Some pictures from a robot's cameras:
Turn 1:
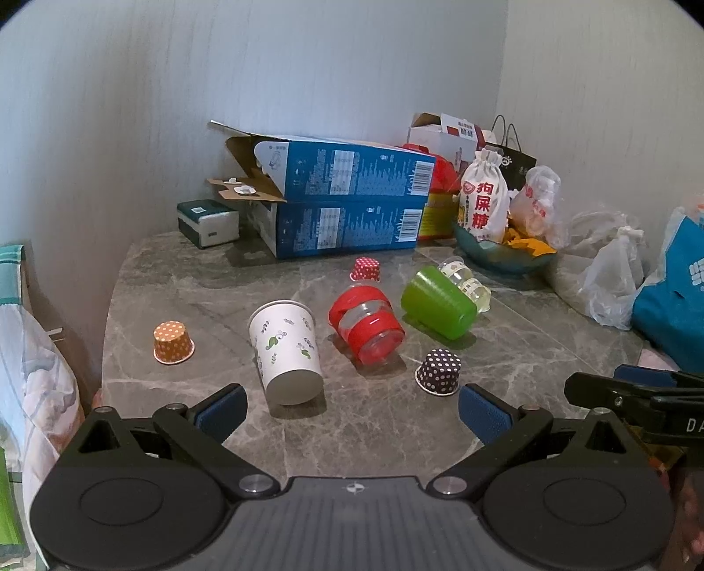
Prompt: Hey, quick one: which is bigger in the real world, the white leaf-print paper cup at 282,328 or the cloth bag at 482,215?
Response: the cloth bag

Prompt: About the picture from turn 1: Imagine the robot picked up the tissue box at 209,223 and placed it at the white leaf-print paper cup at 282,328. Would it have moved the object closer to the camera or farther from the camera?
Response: closer

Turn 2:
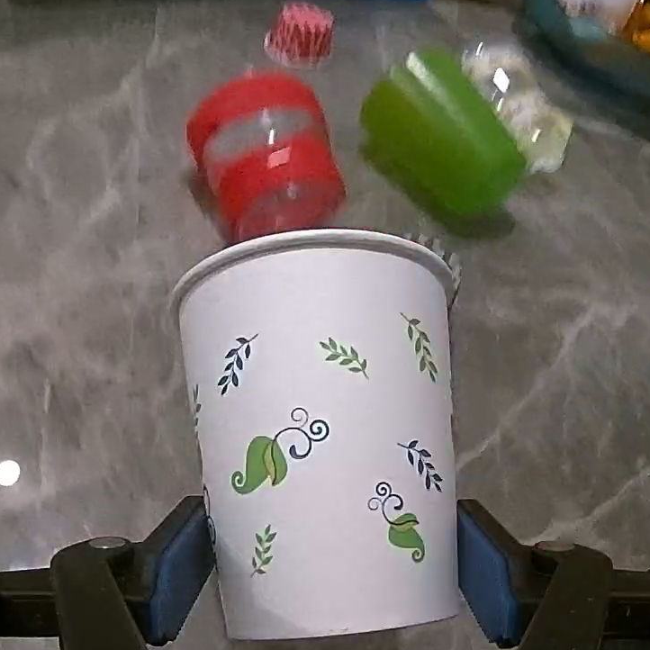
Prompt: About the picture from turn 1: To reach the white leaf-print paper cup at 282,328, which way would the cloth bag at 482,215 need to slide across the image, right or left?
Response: left

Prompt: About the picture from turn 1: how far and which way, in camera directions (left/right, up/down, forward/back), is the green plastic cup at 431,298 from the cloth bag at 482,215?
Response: 15.4 cm left, 17.0 cm down, 17.9 cm back

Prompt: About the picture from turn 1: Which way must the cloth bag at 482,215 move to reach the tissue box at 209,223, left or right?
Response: left

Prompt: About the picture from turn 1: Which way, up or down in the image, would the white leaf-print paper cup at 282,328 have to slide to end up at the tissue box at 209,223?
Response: up

